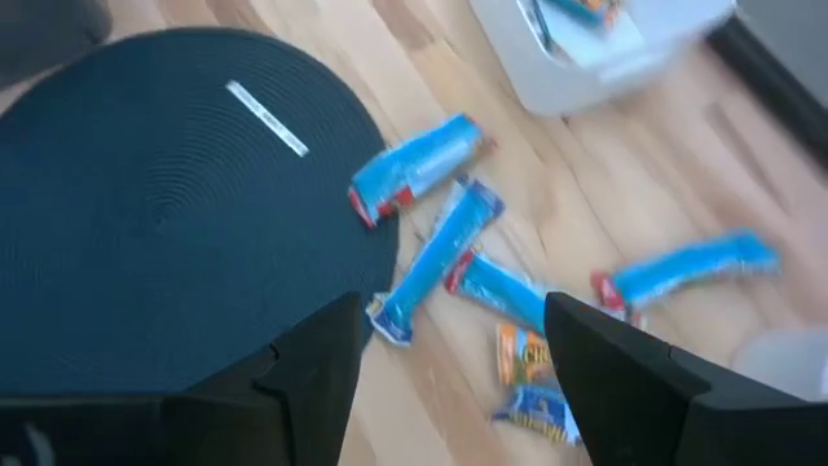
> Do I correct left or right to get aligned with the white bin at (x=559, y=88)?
Right, that's it.
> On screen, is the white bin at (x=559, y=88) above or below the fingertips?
In the picture, the white bin at (x=559, y=88) is above the fingertips.
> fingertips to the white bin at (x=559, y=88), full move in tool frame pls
Move the gripper 3.6 inches right, 2.0 inches up and 8.5 inches forward.
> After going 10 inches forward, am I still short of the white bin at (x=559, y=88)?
no
